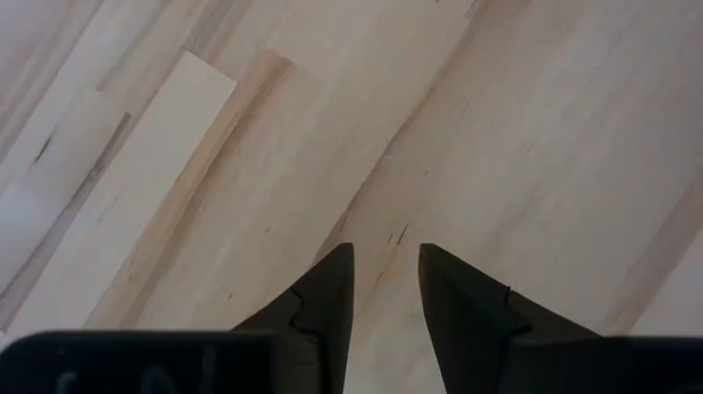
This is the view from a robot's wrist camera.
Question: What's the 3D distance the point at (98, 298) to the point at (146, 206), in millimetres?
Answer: 61

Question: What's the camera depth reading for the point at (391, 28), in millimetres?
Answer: 204

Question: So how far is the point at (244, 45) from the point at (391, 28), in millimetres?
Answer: 87

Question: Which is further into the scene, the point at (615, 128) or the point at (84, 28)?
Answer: point at (84, 28)

